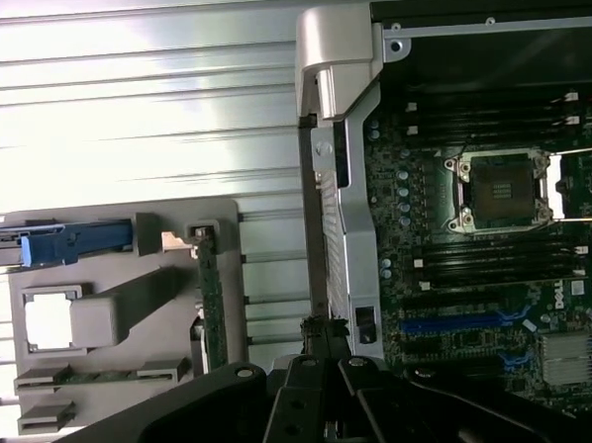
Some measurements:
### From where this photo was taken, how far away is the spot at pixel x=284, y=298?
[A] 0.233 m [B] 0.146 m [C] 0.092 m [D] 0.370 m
D

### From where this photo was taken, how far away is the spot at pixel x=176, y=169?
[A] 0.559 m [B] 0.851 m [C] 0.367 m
C

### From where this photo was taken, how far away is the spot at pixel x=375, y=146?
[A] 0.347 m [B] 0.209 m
A

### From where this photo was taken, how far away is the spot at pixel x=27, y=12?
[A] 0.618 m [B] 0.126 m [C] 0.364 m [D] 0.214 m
C

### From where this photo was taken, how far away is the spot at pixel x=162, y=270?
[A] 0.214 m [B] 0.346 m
B

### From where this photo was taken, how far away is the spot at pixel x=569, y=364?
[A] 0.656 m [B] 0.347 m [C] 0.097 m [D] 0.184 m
B

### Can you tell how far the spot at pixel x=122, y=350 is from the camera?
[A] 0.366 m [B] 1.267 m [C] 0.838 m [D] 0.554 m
A

